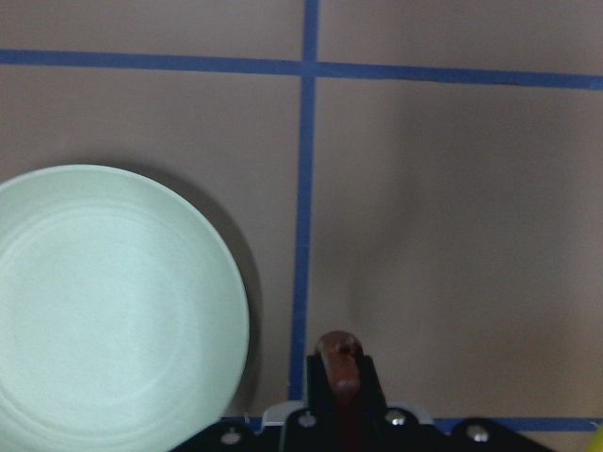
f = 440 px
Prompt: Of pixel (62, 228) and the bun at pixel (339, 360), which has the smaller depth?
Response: The nearer one is the bun at pixel (339, 360).

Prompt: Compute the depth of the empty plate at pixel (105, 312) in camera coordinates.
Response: I'd estimate 28.4 cm.

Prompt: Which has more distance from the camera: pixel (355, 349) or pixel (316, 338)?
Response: Pixel (316, 338).

